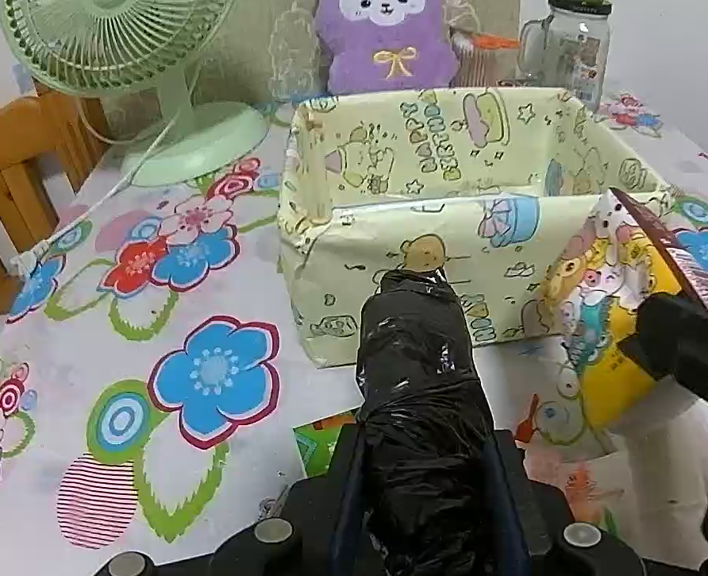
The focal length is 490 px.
Of the point at x=560, y=351 and the point at x=546, y=80, the camera is closer to the point at x=560, y=351.
In this image, the point at x=73, y=395 is behind the point at x=643, y=168 by roughly 5.4 centimeters.
The point at x=631, y=86 and the paper-wrapped box located at x=417, y=236 are 63.3 centimeters apart.
The paper-wrapped box located at x=417, y=236 lies at roughly 20.7 centimeters from the camera.
